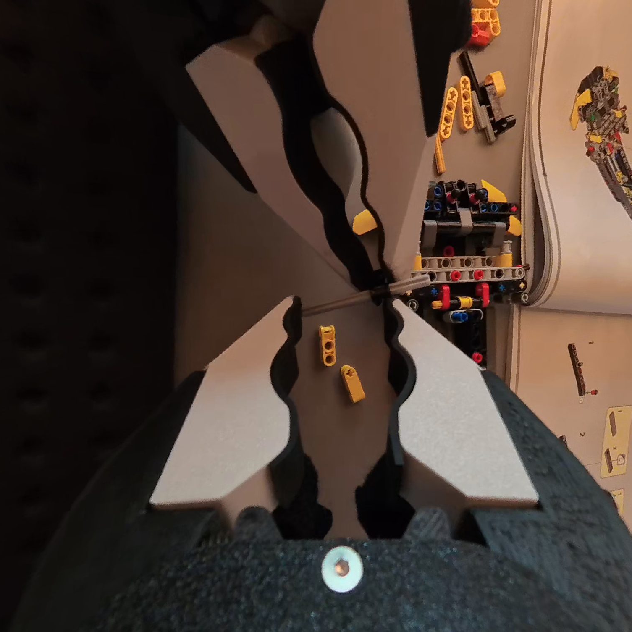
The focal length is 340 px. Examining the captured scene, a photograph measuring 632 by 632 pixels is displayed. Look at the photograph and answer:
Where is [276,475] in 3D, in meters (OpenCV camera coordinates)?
(-0.007, 0.033, 0.069)

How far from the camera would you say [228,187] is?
189 millimetres

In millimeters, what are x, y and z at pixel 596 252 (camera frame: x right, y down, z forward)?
(190, -42, 211)

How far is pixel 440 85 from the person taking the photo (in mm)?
89

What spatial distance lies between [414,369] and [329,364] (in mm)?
107

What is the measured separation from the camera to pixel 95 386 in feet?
0.507

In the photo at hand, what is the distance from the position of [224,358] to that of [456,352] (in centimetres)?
6.8

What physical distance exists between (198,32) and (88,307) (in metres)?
0.110

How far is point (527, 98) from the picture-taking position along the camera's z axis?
0.233 m

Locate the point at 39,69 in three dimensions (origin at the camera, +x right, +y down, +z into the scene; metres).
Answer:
(-0.103, -0.092, 0.148)

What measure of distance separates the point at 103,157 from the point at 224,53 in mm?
82

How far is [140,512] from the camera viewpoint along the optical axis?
62 mm

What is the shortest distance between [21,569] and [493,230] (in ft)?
0.921

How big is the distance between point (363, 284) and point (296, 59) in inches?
2.97

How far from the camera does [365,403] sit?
20.8 centimetres

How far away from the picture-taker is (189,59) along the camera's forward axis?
0.106m

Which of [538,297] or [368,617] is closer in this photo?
[368,617]

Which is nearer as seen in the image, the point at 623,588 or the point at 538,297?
the point at 623,588

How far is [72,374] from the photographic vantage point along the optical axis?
0.498 ft

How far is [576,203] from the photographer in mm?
220
